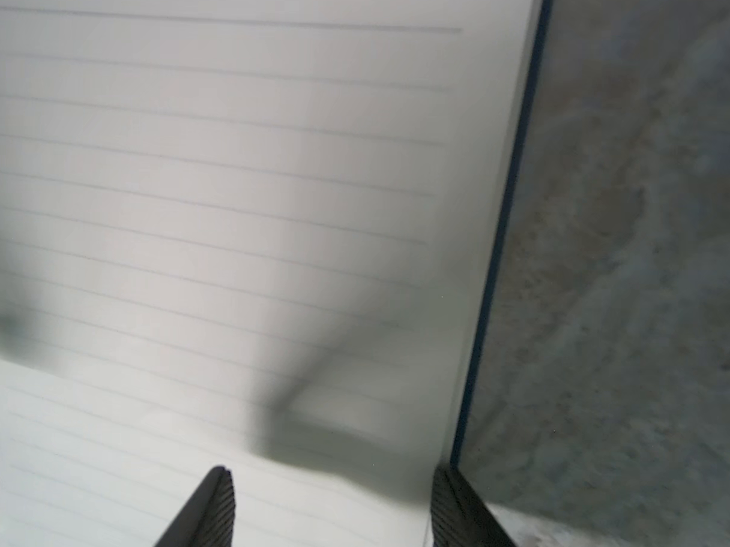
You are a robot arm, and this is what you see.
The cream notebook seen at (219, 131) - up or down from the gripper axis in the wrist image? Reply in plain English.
In the wrist camera frame, the gripper points at the cream notebook seen at (219, 131) by going up.
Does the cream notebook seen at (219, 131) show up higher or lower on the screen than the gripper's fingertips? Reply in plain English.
In the photo, the cream notebook seen at (219, 131) appears higher than the gripper's fingertips.
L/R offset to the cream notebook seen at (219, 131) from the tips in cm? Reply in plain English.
The off-center distance of the cream notebook seen at (219, 131) from the gripper centerline is 2.4 cm to the left.
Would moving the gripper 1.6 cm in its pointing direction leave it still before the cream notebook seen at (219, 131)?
yes
